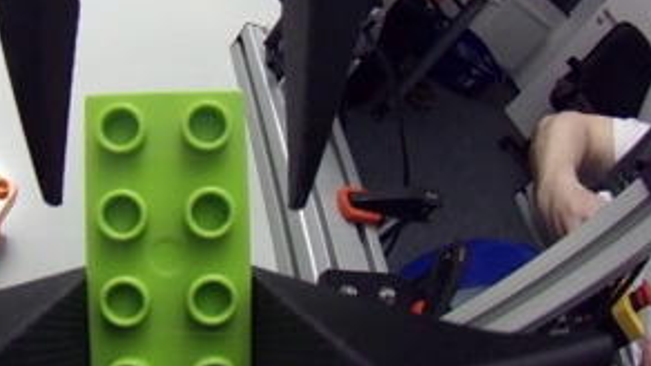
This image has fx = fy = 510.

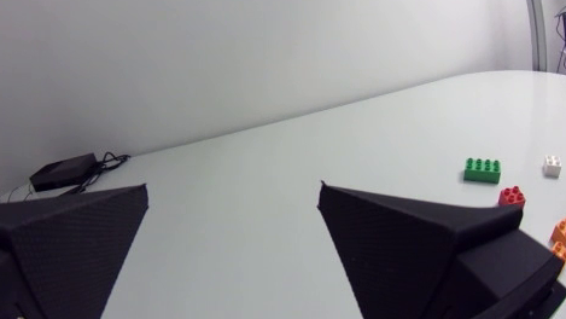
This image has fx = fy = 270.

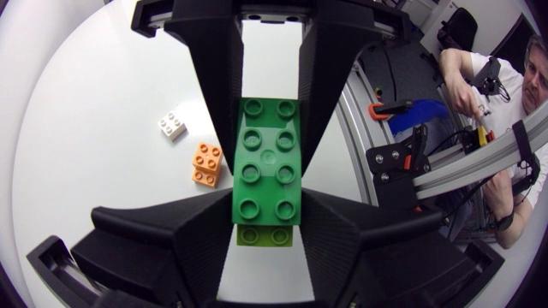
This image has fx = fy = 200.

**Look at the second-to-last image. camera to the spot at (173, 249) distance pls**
Approx. 0.363 m

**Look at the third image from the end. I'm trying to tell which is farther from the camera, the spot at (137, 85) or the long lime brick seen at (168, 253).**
The spot at (137, 85)

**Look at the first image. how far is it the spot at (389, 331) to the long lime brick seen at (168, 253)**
Approx. 0.049 m

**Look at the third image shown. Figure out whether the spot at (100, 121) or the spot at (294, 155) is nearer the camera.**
The spot at (294, 155)

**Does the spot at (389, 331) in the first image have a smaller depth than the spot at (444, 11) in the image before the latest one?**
Yes

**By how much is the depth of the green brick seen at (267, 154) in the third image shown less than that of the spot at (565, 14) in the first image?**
3.153 m

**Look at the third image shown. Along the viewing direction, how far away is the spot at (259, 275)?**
Approx. 0.214 m

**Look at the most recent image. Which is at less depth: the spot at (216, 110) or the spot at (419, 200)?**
The spot at (216, 110)

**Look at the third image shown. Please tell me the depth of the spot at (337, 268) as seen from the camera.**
Approx. 0.043 m

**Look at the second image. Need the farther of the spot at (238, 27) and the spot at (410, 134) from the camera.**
The spot at (238, 27)

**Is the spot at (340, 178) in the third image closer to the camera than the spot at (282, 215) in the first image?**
Yes

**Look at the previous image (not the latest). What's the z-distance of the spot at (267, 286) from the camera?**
Approx. 0.285 m

